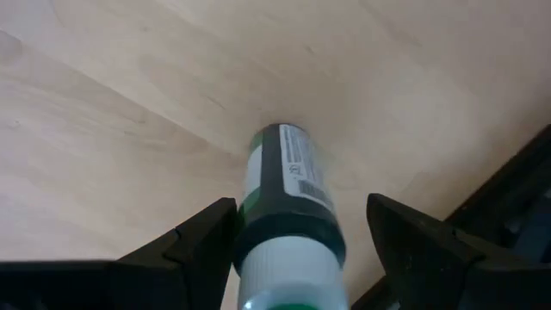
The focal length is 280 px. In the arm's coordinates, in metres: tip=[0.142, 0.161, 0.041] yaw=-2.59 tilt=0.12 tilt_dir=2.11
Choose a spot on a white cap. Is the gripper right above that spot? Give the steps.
White cap: pixel (291, 272)
Where the gripper would land: (296, 144)
Error right in the picture: about -0.007 m
Error up in the picture: about 0.013 m, ignoring height (the point only appears below the landing spot because of the viewpoint)
Picture right, in the arm's axes = (cos(yaw), sin(yaw)) = (cos(-2.59), sin(-2.59)) = (-0.852, -0.524)
Picture up, in the arm's axes = (-sin(yaw), cos(yaw)) = (0.524, -0.852)
Move = error right * picture right + error up * picture up = -0.007 * (-0.852, -0.524) + 0.013 * (0.524, -0.852) = (0.013, -0.007) m
New position = tip + move = (0.142, 0.161) + (0.013, -0.007) = (0.155, 0.154) m
Length of the move = sqrt(0.013^2 + (-0.007)^2) = 0.015 m
Lined up (within 0.02 m)? 0.015 < 0.02, so yes
